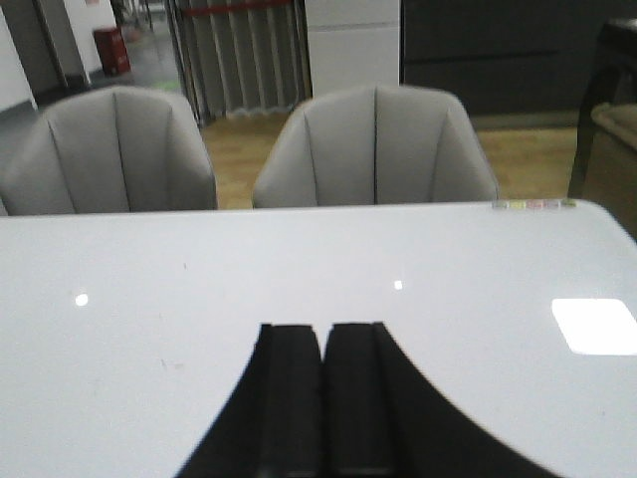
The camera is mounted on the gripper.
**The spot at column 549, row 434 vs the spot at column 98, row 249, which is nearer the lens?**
the spot at column 549, row 434

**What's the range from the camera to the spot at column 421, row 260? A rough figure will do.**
roughly 73 centimetres

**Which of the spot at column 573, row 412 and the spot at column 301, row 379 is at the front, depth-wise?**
the spot at column 301, row 379

